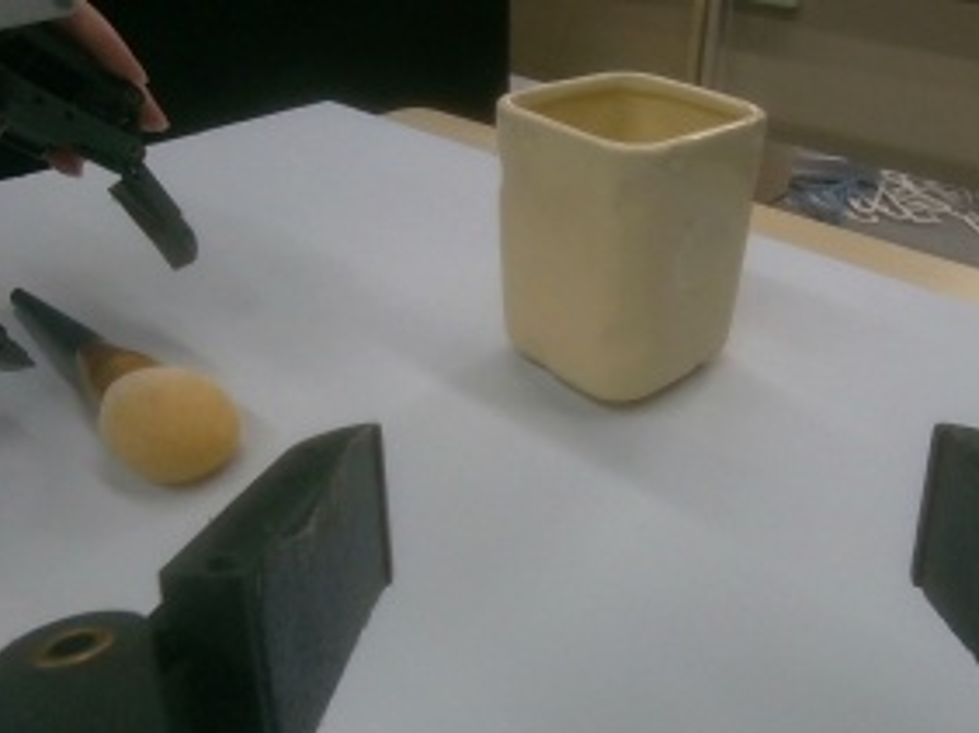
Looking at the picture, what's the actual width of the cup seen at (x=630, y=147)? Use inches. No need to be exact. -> Around 4 inches
